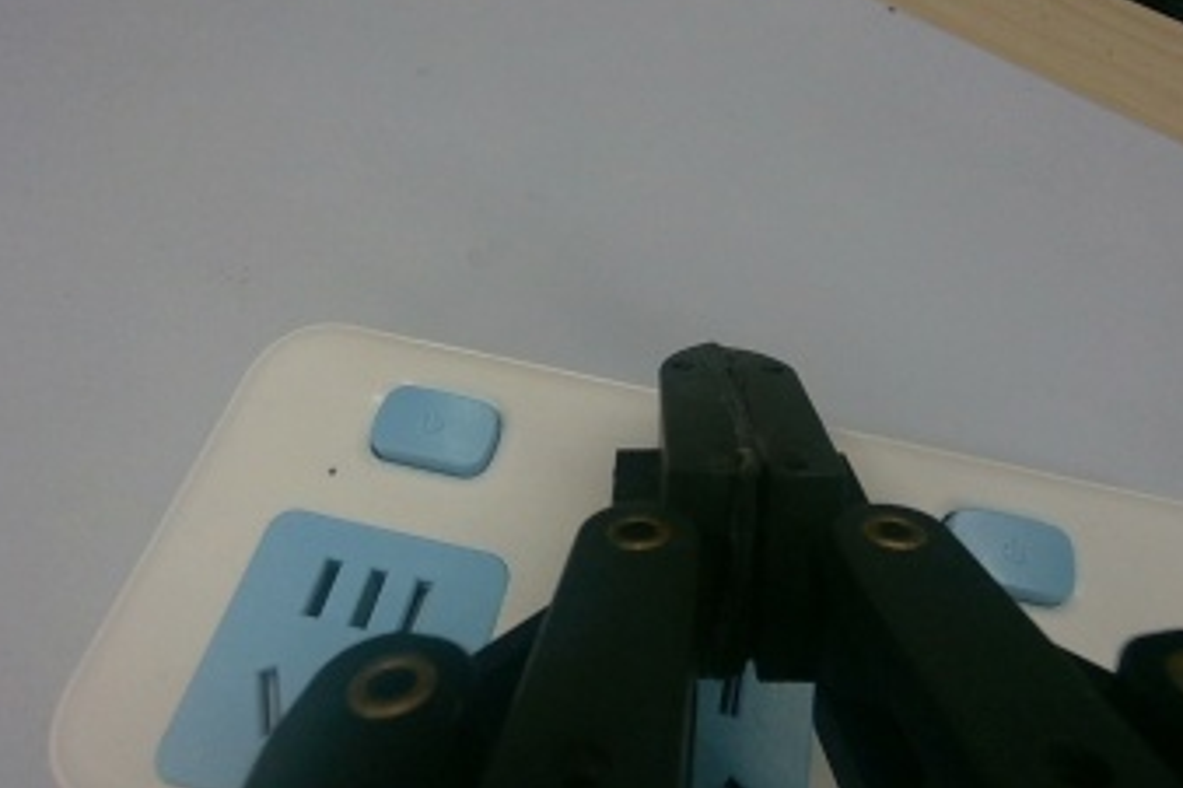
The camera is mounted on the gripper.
If the power strip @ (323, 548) were shoved to the left across the picture, would it head toward the edge or the middle? Answer: the edge
If the camera had to face the power strip squarely, which way would it rotate, right or left? Answer: left
